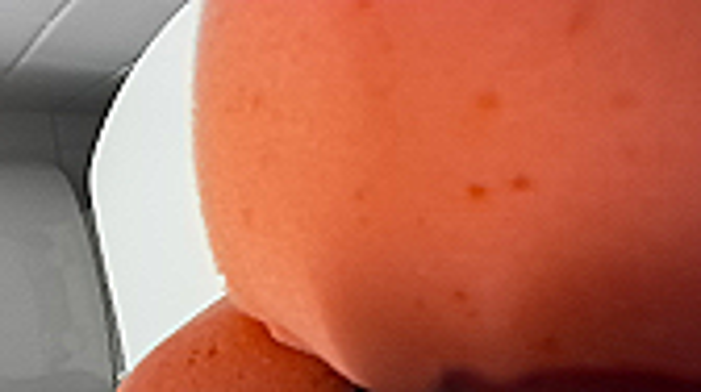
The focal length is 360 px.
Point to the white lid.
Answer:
(143, 210)

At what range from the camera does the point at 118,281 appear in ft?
1.067

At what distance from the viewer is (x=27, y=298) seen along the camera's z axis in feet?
0.966

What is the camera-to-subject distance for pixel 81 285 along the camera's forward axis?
1.034 ft

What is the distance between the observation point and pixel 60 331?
0.990 ft

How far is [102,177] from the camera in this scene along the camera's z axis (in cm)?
30.7

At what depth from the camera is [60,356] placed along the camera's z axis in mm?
299

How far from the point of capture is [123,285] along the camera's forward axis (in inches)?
12.82
